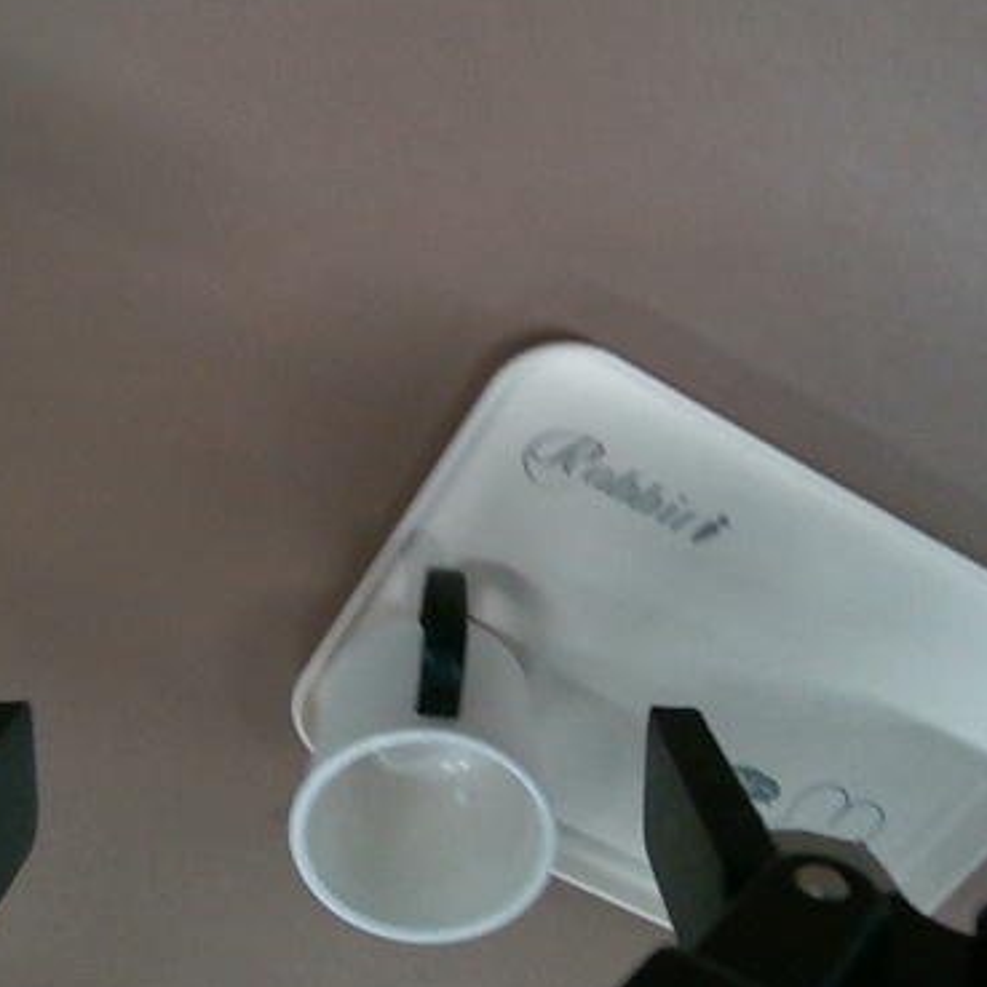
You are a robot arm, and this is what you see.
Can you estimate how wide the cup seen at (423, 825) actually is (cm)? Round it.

8

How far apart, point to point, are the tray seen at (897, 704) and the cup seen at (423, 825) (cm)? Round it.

21

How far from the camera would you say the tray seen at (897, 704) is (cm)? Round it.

44

